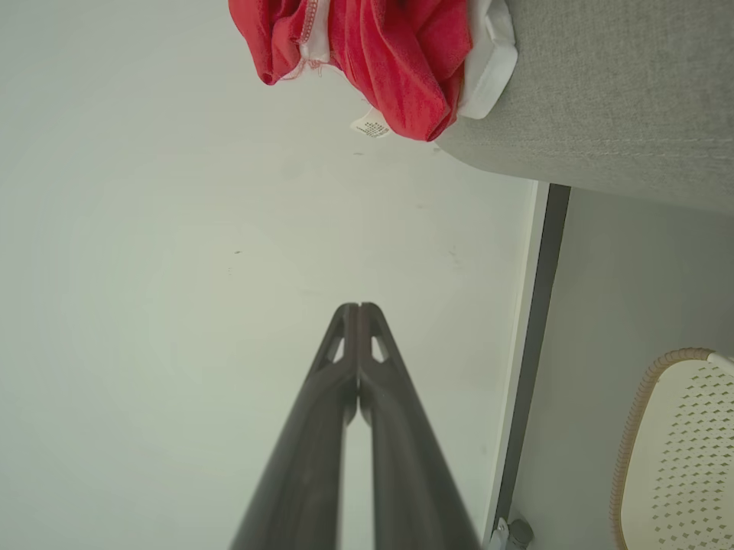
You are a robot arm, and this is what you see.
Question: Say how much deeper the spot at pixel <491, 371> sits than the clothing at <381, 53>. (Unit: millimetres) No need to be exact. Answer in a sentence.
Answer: The gap is 571 mm.

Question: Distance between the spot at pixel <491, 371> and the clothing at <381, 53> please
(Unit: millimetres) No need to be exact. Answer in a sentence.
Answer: That's roughly 712 mm.

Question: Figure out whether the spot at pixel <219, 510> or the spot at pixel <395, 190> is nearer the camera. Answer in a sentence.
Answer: It looks like the spot at pixel <395, 190> is nearer.

